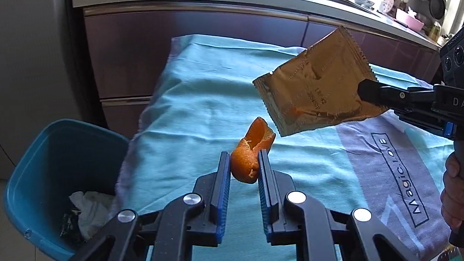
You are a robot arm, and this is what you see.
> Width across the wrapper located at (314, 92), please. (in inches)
2.9
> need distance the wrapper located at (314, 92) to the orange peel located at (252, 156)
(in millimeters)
91
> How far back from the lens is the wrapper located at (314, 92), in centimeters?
18.5
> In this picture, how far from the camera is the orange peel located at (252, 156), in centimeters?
12.8
